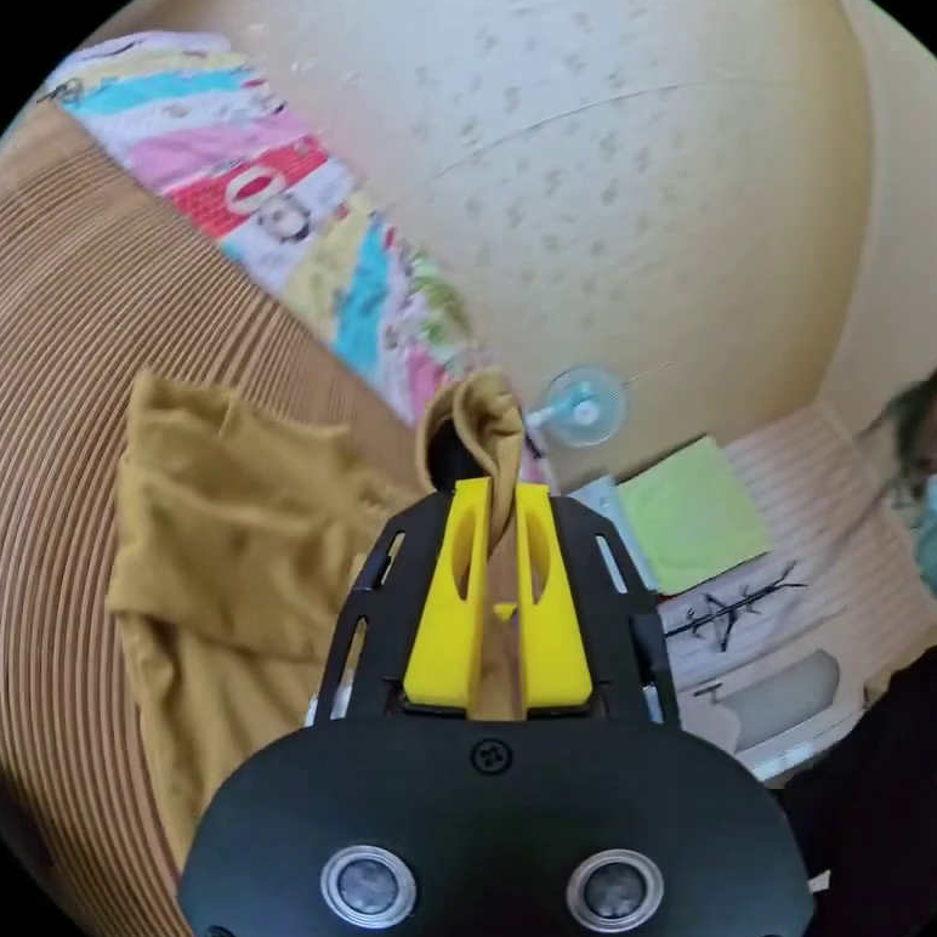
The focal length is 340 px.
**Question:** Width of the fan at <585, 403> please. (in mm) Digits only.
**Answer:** 391

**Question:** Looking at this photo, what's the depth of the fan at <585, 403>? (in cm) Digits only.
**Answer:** 150.3

